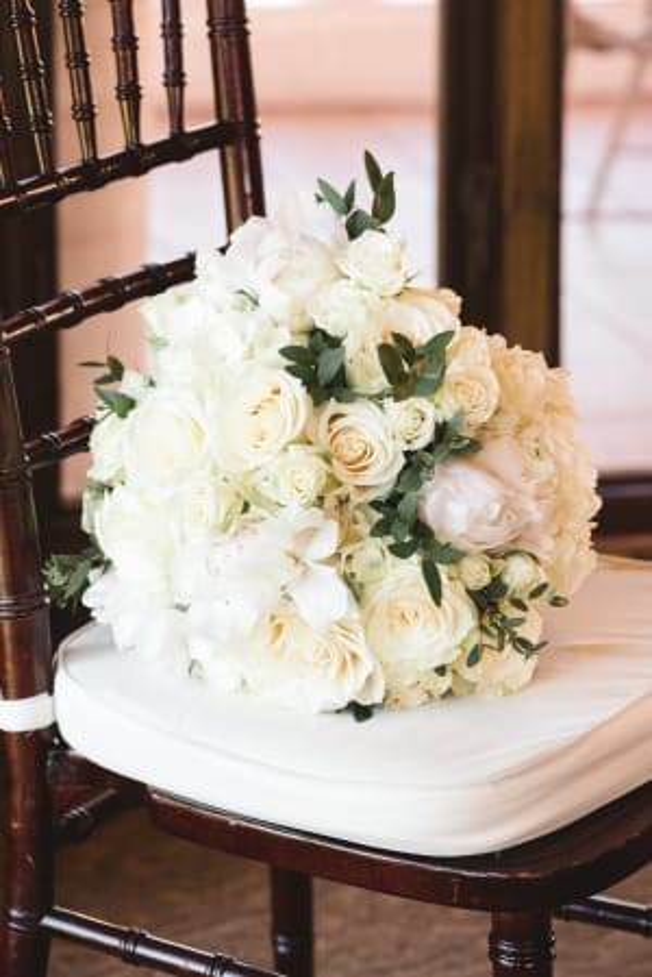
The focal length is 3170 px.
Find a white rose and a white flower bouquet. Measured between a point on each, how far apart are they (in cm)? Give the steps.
White rose: pixel (314, 664), depth ≈ 183.3 cm
White flower bouquet: pixel (331, 477), depth ≈ 184.2 cm
Offset across the image ≈ 10.8 cm
Depth offset = 184.2 - 183.3 = 0.9 cm
Distance = √(offset across the image² + depth offset²) = √(10.8² + 0.9²) = 10.8 cm
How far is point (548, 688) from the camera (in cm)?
187.2
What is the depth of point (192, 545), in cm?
185.1
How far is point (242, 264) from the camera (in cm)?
190.6
